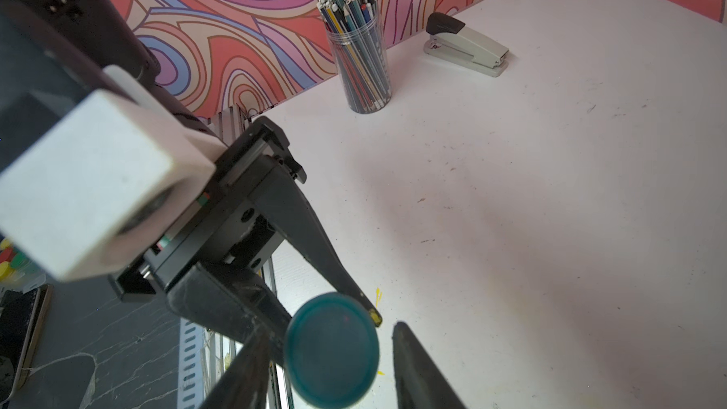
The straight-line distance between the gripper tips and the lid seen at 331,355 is 0.005 m.
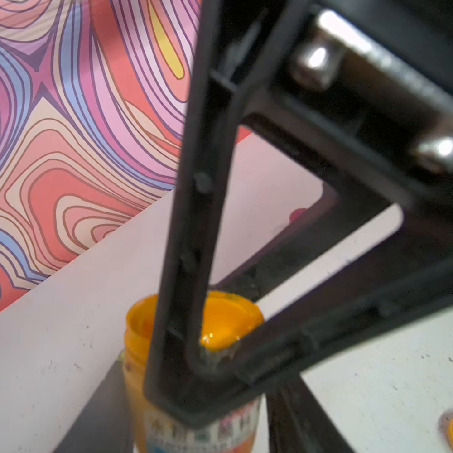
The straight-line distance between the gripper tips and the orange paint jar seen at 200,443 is 0.027 m.
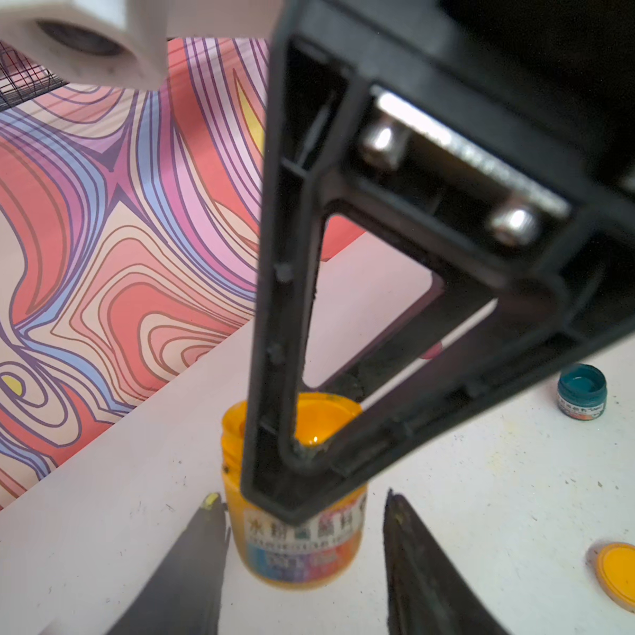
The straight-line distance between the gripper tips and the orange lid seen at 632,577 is 0.257 m.
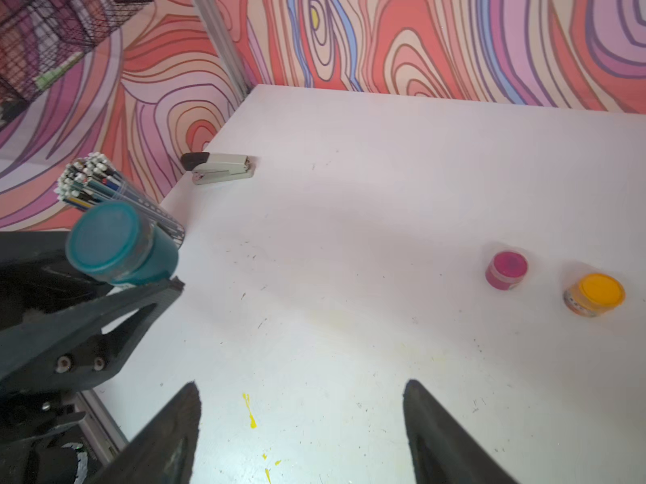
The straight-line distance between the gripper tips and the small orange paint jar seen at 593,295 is 0.330 m.
